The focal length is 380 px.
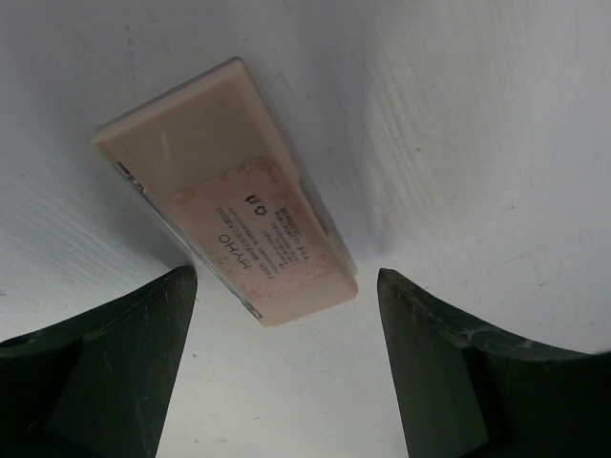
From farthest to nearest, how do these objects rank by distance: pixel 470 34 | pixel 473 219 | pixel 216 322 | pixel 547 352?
pixel 216 322 → pixel 473 219 → pixel 470 34 → pixel 547 352

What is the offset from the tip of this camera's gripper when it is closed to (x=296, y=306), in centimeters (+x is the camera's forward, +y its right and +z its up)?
(1.2, 0.5, -1.5)

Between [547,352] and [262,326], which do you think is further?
[262,326]

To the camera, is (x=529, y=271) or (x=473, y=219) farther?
(x=529, y=271)

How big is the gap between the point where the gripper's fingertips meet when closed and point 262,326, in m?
0.05

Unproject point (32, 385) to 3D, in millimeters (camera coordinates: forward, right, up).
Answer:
(61, -44, -25)

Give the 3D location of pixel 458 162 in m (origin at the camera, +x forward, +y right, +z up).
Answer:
(0.131, 0.056, 0.025)

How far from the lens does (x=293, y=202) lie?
12.5 centimetres

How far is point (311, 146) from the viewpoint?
0.393 feet

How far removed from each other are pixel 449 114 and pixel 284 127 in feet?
0.17

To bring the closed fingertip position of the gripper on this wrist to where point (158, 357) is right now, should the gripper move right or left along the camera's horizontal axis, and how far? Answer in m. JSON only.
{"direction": "left", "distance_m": 0.037}

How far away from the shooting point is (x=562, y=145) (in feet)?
0.43

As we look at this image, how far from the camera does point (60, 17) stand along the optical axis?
0.287 feet

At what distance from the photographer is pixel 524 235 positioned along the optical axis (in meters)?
0.16

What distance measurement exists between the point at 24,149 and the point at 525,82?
15.2 centimetres

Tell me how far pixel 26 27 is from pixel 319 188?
9.0cm

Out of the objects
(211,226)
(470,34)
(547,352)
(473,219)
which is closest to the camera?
(547,352)

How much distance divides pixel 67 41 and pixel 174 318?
8.5 cm

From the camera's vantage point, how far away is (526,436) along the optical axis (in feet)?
0.18

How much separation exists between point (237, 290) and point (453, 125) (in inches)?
3.94

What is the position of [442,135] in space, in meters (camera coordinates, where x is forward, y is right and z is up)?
(0.123, 0.048, 0.032)

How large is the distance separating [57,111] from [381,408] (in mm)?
272

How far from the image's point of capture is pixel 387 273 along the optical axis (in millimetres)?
135

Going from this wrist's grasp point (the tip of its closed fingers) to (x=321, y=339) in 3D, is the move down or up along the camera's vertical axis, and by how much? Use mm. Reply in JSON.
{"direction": "down", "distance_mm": 40}

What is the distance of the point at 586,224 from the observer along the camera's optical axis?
0.533 feet

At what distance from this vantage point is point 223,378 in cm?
21.5
